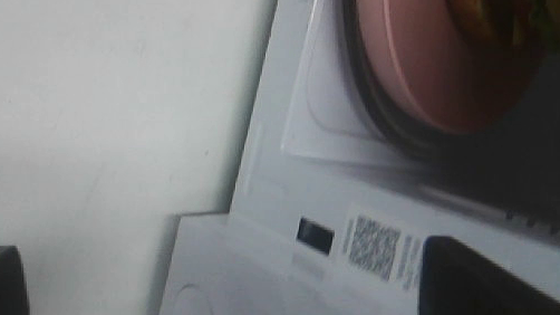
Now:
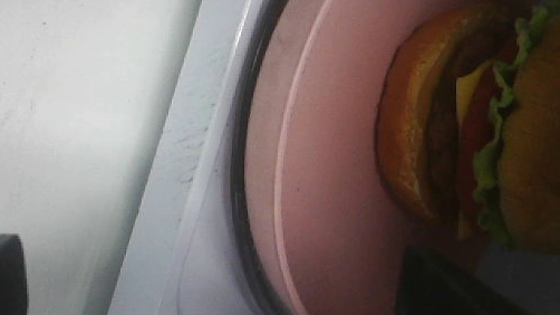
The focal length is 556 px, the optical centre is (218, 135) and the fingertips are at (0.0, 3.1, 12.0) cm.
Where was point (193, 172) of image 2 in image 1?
out of view
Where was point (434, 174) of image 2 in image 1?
out of view
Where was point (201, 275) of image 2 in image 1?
[321, 75]
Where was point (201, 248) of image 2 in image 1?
[321, 55]
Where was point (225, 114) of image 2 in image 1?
out of view
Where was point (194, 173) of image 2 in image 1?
out of view
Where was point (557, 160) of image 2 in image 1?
out of view
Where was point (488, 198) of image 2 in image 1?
out of view
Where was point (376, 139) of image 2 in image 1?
out of view
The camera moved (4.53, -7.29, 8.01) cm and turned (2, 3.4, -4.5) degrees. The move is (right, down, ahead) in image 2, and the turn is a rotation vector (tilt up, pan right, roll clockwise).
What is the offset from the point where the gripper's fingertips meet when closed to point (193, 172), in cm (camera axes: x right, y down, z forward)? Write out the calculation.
Same point in image 1: out of view, so can't triangulate
Estimated depth ~ 19.2 cm
Right of the camera = (x - centre x) * depth / focal length = (193 - 218) * 19.2 / 556 = -0.9 cm
Down from the camera = (y - centre y) * depth / focal length = (172 - 135) * 19.2 / 556 = 1.3 cm
Offset = (right, down, depth) - fingertips = (-0.9, 1.3, 19.2) - (0.0, 3.1, 12.0) = (-0.9, -1.8, 7.2) cm
Would closing now pinch that exact spot? no
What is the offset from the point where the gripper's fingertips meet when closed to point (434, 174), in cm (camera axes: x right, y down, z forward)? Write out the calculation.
Same point in image 1: out of view, so can't triangulate
Estimated depth ~ 23.4 cm
Right of the camera = (x - centre x) * depth / focal length = (434 - 218) * 23.4 / 556 = 9.1 cm
Down from the camera = (y - centre y) * depth / focal length = (174 - 135) * 23.4 / 556 = 1.6 cm
Offset = (right, down, depth) - fingertips = (9.1, 1.6, 23.4) - (0.0, 3.1, 12.0) = (9.1, -1.5, 11.4) cm
Would closing now pinch that exact spot? no
